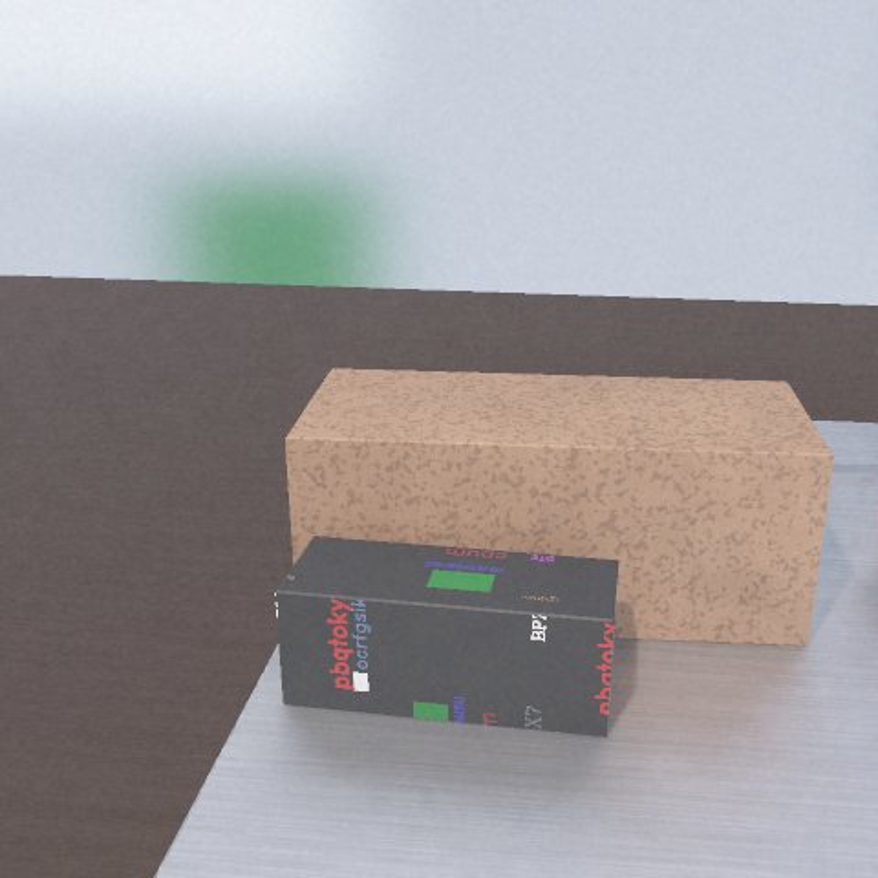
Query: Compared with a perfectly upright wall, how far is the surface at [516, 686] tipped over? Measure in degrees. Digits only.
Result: 0
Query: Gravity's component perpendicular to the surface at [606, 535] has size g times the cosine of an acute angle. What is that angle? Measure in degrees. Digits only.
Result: 90
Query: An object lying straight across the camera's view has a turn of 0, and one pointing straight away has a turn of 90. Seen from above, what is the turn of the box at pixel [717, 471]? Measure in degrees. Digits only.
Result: 6
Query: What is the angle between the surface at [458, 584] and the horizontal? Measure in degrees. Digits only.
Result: 0
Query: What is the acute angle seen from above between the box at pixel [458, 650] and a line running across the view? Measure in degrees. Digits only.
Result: 11
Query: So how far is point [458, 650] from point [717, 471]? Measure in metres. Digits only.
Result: 0.126
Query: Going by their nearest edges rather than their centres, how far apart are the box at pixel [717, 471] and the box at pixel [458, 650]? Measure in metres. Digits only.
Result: 0.011
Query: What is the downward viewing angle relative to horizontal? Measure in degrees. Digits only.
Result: 22
